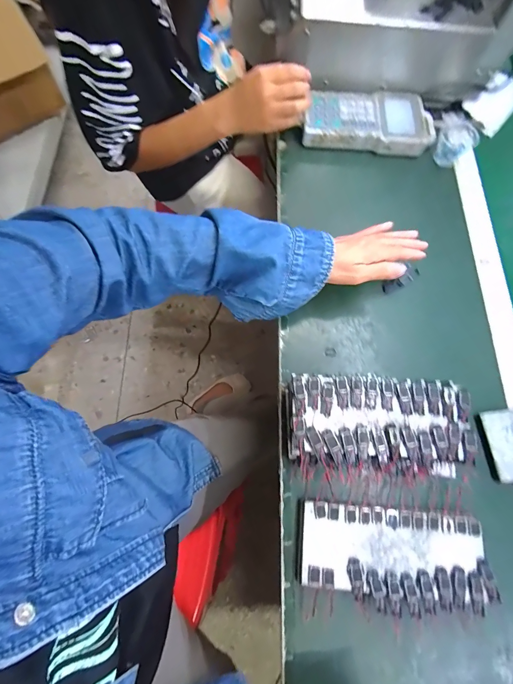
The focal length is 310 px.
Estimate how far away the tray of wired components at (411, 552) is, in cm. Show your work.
Edges: (298, 558), (493, 576)
Real size ≈ 21.7 cm
Size in pixels = sqrt((493 - 298)^2 + (576 - 558)^2) = 196 px
Distance from the camera = focal length * real size / size in pixels = 310 * 21.7 / 196 = 34.3 cm
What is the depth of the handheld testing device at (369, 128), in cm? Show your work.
Edges: (304, 117), (434, 127)
Real size ≈ 22.2 cm
Size in pixels = sqrt((434 - 304)^2 + (127 - 117)^2) = 130 px
Distance from the camera = focal length * real size / size in pixels = 310 * 22.2 / 130 = 52.9 cm
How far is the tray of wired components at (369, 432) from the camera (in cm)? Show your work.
Edges: (286, 421), (475, 433)
Real size ≈ 22.6 cm
Size in pixels = sqrt((475 - 286)^2 + (433 - 421)^2) = 189 px
Distance from the camera = focal length * real size / size in pixels = 310 * 22.6 / 189 = 37.1 cm
